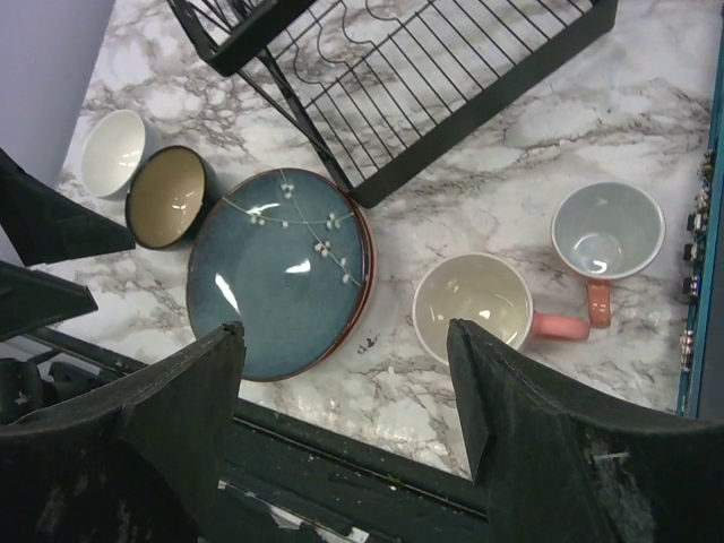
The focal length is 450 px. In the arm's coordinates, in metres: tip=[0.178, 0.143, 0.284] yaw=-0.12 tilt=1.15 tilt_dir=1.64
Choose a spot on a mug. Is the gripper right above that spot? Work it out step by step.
Mug: pixel (606, 226)
Spot straight below the gripper: (485, 364)
Error right in the image: about 0.108 m
Error up in the image: about 0.102 m
Image right, in the arm's axes = (cos(yaw), sin(yaw)) = (cos(-0.12), sin(-0.12)) = (0.993, -0.120)
Image up, in the arm's axes = (-sin(yaw), cos(yaw)) = (0.120, 0.993)
Move = error right * image right + error up * image up = 0.108 * (0.993, -0.120) + 0.102 * (0.120, 0.993) = (0.119, 0.088) m
Goal = tip + move = (0.178, 0.143) + (0.119, 0.088) = (0.297, 0.231) m
Distance to move = sqrt(0.119^2 + 0.088^2) = 0.148 m
Lined up (within 0.02 m)? 0.148 >= 0.02, so no
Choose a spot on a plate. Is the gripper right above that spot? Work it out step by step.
Plate: pixel (279, 265)
Spot straight below the gripper: (485, 364)
Error right in the image: about -0.191 m
Error up in the image: about 0.104 m
Image right, in the arm's axes = (cos(yaw), sin(yaw)) = (cos(-0.12), sin(-0.12)) = (0.993, -0.120)
Image up, in the arm's axes = (-sin(yaw), cos(yaw)) = (0.120, 0.993)
Move = error right * image right + error up * image up = -0.191 * (0.993, -0.120) + 0.104 * (0.120, 0.993) = (-0.177, 0.126) m
Goal = tip + move = (0.178, 0.143) + (-0.177, 0.126) = (0.001, 0.269) m
Distance to move = sqrt((-0.177)^2 + 0.126^2) = 0.217 m
Lined up (within 0.02 m)? 0.217 >= 0.02, so no
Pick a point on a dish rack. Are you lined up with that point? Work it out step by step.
Dish rack: pixel (386, 84)
Spot straight below the gripper: (485, 364)
Error right in the image: about -0.081 m
Error up in the image: about 0.306 m
Image right, in the arm's axes = (cos(yaw), sin(yaw)) = (cos(-0.12), sin(-0.12)) = (0.993, -0.120)
Image up, in the arm's axes = (-sin(yaw), cos(yaw)) = (0.120, 0.993)
Move = error right * image right + error up * image up = -0.081 * (0.993, -0.120) + 0.306 * (0.120, 0.993) = (-0.044, 0.314) m
Goal = tip + move = (0.178, 0.143) + (-0.044, 0.314) = (0.134, 0.457) m
Distance to move = sqrt((-0.044)^2 + 0.314^2) = 0.317 m
Lined up (within 0.02 m)? 0.317 >= 0.02, so no
